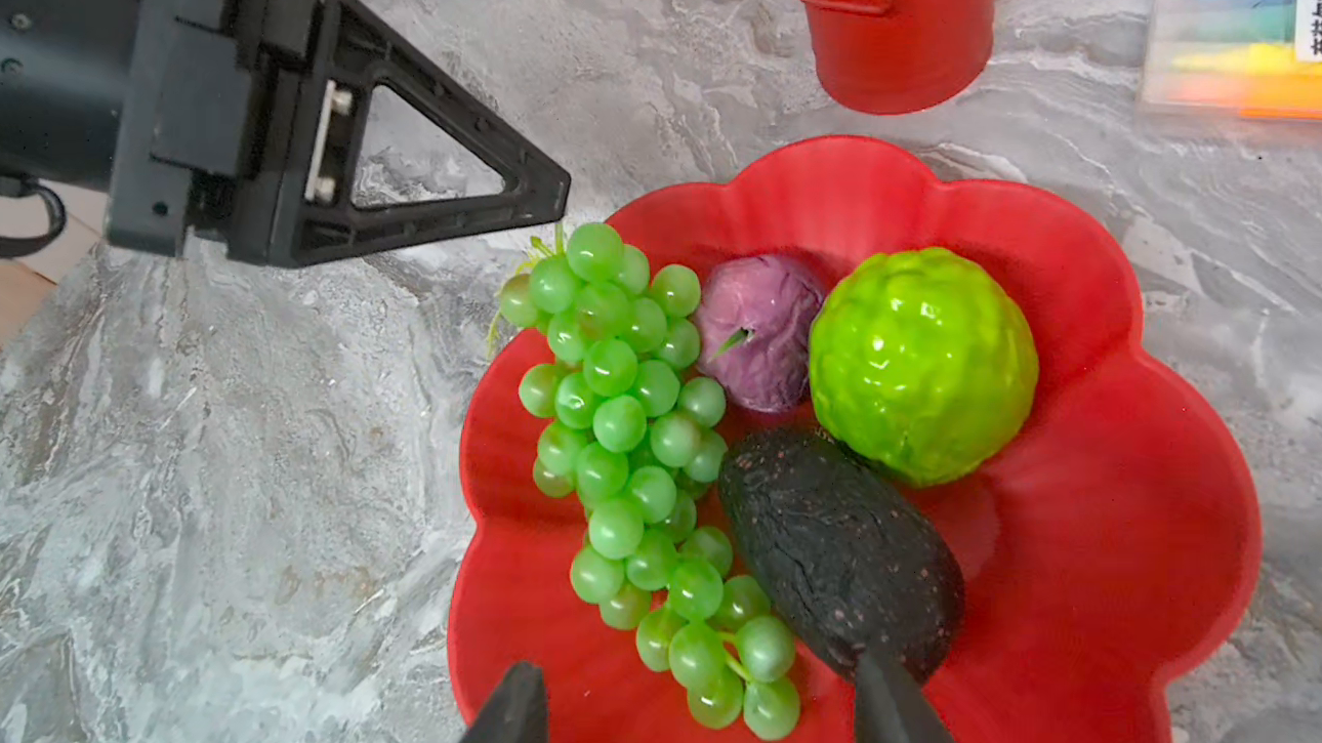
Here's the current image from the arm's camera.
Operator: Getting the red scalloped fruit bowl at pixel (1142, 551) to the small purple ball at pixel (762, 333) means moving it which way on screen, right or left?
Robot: left
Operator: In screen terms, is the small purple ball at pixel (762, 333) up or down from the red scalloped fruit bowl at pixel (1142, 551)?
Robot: up
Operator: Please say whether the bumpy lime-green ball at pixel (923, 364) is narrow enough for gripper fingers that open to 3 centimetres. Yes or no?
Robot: No
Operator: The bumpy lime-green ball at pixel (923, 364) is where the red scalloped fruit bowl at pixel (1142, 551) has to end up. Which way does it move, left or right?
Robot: left
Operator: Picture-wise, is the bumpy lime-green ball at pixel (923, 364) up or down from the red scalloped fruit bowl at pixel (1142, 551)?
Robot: up
